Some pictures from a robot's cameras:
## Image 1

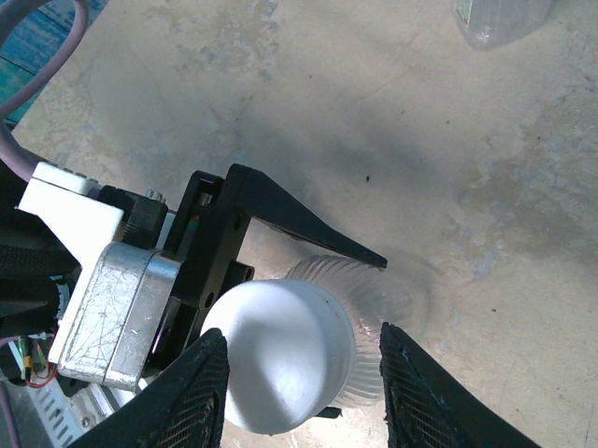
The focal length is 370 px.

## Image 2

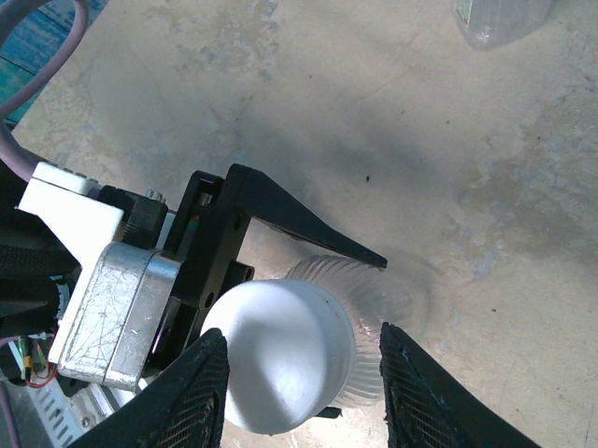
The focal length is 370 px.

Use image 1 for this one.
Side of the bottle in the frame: right.
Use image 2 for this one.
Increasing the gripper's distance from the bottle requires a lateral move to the left.
